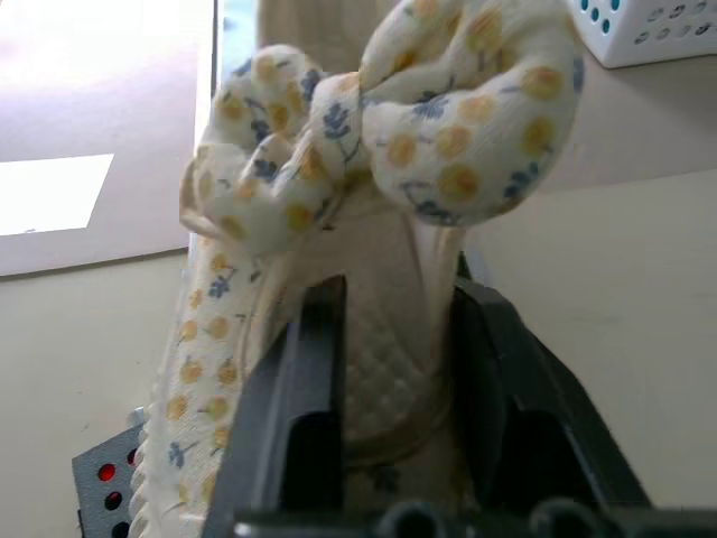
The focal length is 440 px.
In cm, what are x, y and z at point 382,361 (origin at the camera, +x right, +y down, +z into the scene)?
(0.5, 1.8, 8.7)

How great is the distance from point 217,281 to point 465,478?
6.2 cm

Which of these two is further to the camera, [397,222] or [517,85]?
[397,222]

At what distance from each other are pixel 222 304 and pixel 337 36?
0.254 ft

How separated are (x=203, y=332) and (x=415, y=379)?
4.6 cm

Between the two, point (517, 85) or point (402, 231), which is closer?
point (517, 85)

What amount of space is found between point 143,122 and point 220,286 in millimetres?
217

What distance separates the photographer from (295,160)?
0.074m

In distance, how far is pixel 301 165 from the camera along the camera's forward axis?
73 millimetres

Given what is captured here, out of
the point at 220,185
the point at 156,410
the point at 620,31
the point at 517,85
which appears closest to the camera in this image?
the point at 517,85

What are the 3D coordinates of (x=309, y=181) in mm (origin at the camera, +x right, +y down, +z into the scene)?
(-8, -15, 73)

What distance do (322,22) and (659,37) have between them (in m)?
0.283

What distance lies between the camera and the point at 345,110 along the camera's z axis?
69 millimetres

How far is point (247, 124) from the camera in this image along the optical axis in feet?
0.269

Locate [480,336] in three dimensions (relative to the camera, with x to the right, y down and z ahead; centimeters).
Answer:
(2.1, 1.1, 7.4)

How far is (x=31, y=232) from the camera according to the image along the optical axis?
223 mm

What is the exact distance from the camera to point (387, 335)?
89 mm

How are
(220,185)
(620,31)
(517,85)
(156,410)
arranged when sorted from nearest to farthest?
1. (517,85)
2. (220,185)
3. (156,410)
4. (620,31)

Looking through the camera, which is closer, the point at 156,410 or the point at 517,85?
the point at 517,85

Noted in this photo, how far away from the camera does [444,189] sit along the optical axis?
0.198 ft

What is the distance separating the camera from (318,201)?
0.075m

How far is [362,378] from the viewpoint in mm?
86
